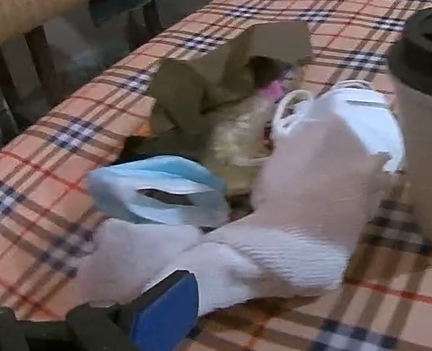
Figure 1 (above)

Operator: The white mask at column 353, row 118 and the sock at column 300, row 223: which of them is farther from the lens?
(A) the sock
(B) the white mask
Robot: B
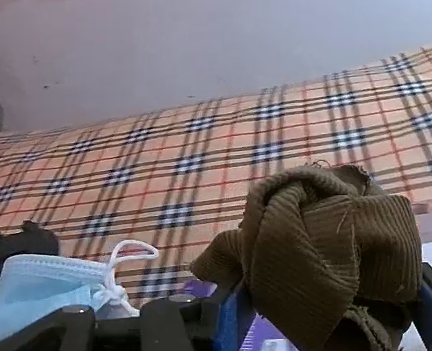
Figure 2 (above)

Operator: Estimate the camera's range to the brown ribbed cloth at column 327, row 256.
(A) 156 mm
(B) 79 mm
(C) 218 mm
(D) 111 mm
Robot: D
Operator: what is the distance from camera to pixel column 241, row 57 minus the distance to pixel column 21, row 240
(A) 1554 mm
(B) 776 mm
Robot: B
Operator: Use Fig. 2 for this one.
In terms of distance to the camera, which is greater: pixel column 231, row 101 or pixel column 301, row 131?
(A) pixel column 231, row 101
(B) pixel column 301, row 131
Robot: A
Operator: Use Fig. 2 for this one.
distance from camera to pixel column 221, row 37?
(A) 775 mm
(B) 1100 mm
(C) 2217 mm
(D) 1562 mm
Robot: B
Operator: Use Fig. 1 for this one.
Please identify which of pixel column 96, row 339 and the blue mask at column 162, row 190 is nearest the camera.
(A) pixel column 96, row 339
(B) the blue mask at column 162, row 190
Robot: A
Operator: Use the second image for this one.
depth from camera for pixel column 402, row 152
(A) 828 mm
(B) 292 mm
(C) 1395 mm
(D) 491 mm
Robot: D
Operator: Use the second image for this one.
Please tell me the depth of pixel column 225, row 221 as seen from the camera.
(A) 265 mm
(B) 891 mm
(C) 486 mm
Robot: C
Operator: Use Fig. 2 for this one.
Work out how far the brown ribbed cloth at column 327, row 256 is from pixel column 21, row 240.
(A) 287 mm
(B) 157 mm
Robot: A
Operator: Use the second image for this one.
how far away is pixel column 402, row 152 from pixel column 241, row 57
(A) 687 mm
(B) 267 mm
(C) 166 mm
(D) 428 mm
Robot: A
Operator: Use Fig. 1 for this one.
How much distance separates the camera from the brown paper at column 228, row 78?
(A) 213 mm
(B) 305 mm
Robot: B
